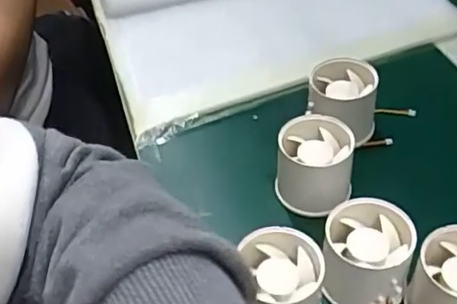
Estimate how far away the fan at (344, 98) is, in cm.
44.4
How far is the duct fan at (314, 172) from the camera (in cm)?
39.9
